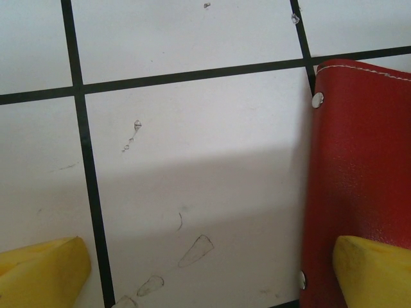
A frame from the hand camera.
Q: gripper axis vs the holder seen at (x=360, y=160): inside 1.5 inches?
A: no
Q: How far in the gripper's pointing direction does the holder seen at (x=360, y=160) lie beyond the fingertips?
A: 0.020 meters
